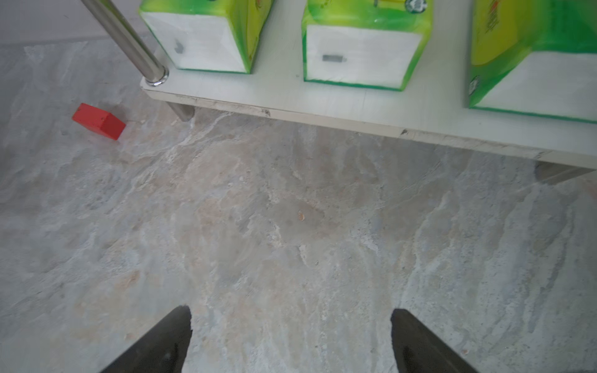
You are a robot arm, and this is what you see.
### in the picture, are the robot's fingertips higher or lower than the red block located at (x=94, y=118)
lower

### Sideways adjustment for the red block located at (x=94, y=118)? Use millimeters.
left 292

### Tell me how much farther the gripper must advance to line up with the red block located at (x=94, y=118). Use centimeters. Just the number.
26.1

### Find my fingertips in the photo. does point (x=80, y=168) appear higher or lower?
higher

